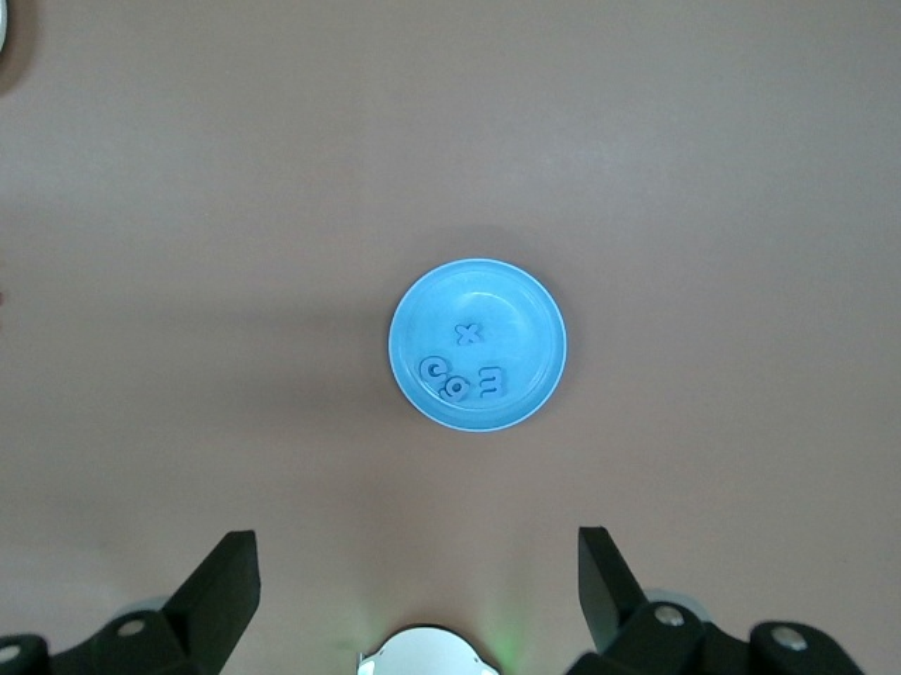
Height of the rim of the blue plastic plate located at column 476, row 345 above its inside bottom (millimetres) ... 16 millimeters
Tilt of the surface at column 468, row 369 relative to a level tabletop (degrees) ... 2 degrees
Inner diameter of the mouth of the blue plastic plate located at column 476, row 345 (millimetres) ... 184 millimeters
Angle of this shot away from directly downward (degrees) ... 13 degrees
